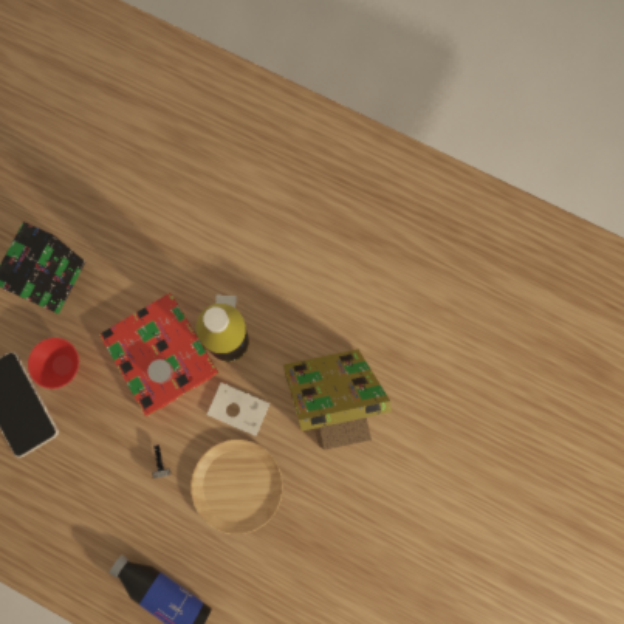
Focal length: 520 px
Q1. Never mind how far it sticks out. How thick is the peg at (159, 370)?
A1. 0.04 metres

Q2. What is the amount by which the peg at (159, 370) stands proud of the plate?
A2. 0.02 metres

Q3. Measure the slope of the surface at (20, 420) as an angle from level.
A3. 0 deg

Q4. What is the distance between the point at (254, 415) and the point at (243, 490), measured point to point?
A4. 0.12 metres

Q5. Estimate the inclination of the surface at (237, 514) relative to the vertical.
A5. 87 deg

